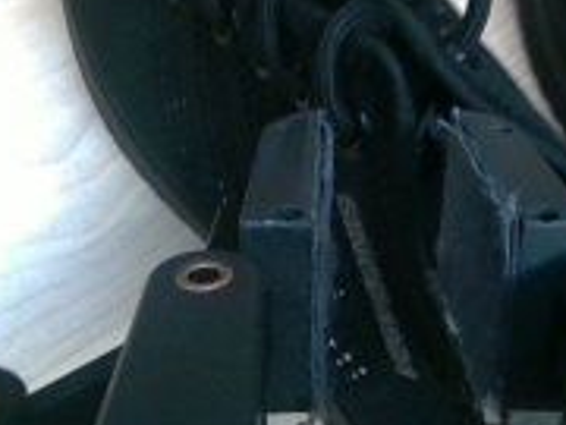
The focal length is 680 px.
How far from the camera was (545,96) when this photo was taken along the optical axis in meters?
0.23

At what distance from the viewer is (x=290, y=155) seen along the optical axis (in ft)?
0.30

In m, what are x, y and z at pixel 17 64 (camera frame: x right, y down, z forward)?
(-0.087, -0.049, 0.226)

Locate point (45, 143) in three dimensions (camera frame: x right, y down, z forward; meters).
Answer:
(-0.076, -0.022, 0.222)

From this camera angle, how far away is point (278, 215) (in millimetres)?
79

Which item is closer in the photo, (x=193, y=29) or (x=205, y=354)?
(x=205, y=354)

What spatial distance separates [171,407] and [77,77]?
0.19m

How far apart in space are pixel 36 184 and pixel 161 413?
0.18m

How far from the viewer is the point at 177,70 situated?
177 mm

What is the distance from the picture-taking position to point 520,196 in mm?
80

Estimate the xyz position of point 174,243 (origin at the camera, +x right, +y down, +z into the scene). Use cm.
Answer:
(-3.4, 0.9, 21.8)

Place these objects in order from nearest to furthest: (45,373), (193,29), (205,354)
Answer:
(205,354)
(193,29)
(45,373)

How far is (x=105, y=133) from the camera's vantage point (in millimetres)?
223

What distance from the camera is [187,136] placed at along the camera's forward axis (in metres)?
0.18

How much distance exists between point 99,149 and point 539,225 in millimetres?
172

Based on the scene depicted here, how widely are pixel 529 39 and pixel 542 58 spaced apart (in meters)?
0.01

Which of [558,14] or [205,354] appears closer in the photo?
[205,354]

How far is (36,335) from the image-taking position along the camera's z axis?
21.1 centimetres

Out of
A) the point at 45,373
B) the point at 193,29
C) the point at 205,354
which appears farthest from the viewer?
the point at 45,373

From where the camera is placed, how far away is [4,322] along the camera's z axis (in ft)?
0.69

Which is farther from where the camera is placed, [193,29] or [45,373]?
[45,373]

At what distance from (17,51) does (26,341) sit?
3.67 inches
